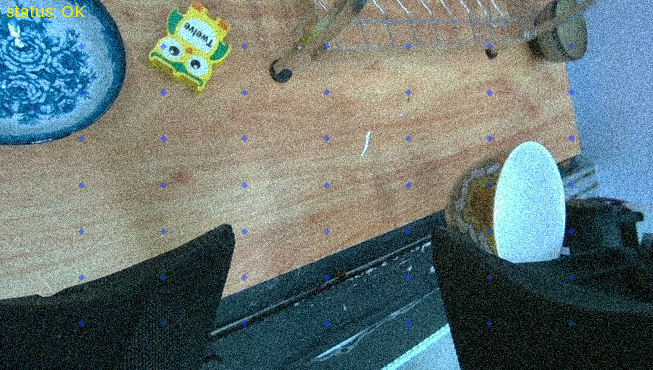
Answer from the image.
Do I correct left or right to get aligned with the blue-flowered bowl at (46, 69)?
Left.
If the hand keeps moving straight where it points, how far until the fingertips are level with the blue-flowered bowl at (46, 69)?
About 13.2 cm.
